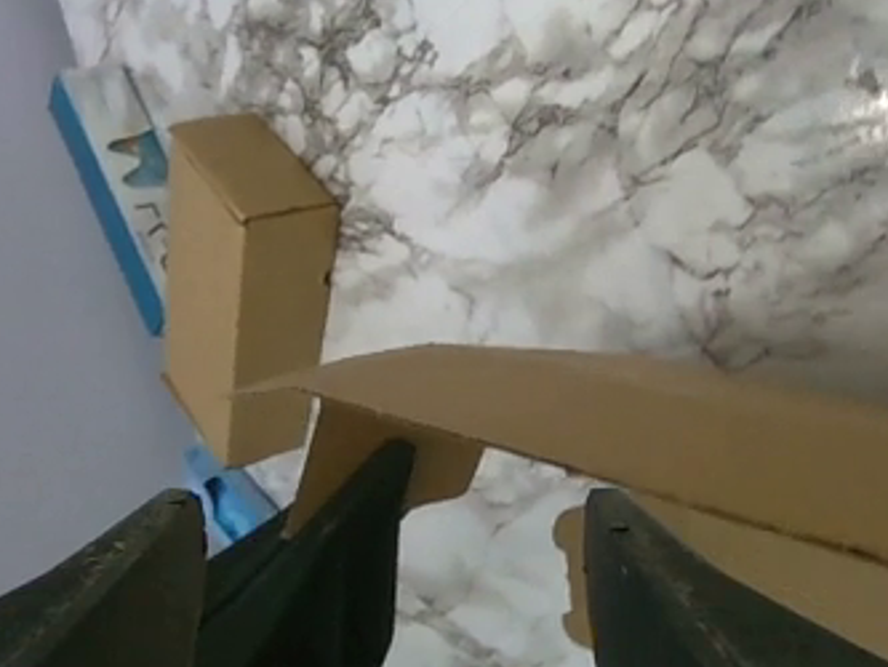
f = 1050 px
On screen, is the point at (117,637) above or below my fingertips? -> Below.
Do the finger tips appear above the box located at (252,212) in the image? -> No.
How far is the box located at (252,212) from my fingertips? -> 0.375 meters.
